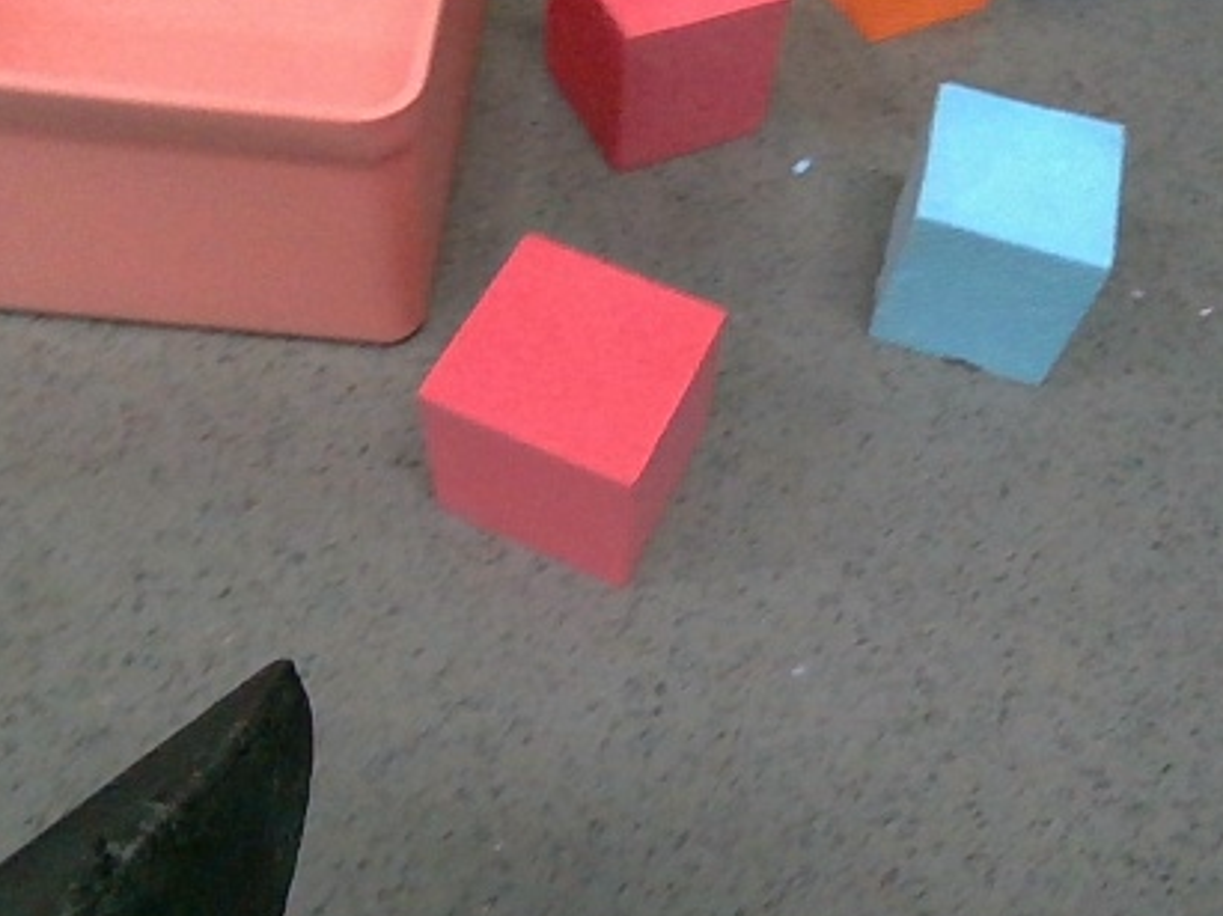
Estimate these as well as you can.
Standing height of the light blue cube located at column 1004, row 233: 5.9 cm
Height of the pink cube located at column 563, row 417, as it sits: 5.9 cm
